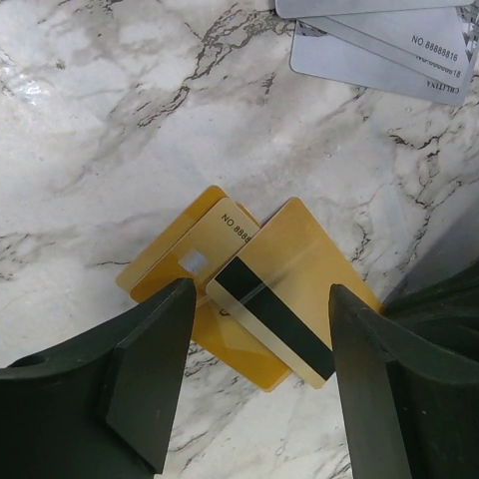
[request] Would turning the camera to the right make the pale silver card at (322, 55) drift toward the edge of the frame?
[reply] no
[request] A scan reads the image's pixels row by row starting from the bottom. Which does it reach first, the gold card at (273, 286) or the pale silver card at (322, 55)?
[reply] the gold card
